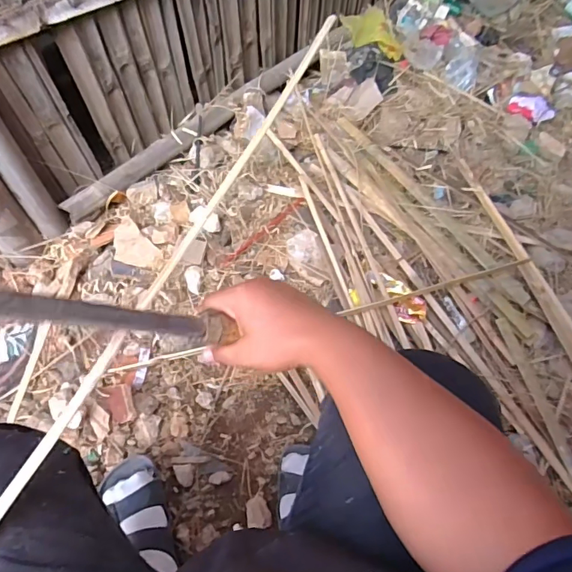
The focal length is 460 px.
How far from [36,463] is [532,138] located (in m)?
1.164

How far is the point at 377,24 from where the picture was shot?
1222 mm

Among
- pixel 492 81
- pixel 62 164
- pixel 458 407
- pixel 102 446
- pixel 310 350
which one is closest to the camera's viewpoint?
pixel 458 407

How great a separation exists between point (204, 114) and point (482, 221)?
63.6 centimetres

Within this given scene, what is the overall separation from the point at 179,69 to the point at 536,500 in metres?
0.930

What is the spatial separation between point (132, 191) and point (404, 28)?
84.7 centimetres

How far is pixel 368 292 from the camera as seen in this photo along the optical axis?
87.8 centimetres

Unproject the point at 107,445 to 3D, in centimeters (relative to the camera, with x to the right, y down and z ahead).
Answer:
(-29.3, 26.1, 74.9)

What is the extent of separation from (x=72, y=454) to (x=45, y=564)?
0.317ft

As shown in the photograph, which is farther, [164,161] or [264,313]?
[164,161]

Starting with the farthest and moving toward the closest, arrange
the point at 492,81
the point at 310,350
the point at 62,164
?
1. the point at 492,81
2. the point at 62,164
3. the point at 310,350

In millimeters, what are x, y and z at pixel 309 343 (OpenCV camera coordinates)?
(19, 48, 385)

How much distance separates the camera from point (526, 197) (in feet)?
3.268

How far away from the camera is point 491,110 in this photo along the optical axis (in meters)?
1.128

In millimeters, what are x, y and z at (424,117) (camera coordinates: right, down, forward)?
(331, -405, 1122)

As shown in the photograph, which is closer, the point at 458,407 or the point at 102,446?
the point at 458,407

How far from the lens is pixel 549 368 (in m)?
0.843

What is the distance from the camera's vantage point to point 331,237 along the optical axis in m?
0.932

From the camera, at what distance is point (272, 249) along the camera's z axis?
0.934 m

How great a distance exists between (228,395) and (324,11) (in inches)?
38.07

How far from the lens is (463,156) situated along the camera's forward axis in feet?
3.530

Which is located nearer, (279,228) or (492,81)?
(279,228)

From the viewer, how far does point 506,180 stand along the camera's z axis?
105.0 centimetres
